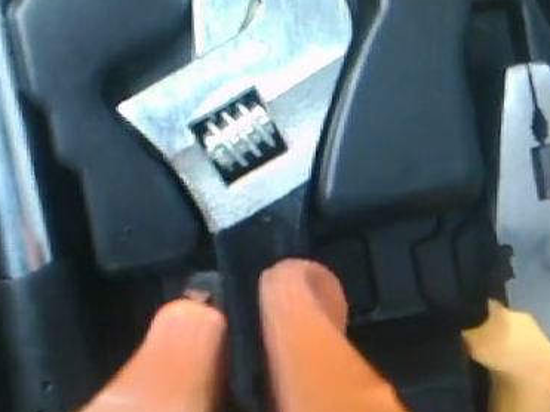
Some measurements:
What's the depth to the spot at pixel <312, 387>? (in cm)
8.3
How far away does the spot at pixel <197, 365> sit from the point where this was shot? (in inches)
3.5
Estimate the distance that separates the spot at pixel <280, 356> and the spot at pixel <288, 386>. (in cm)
0.7
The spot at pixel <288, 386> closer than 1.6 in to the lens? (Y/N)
N
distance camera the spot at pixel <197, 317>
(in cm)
9.9
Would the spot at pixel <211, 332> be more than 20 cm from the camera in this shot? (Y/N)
N
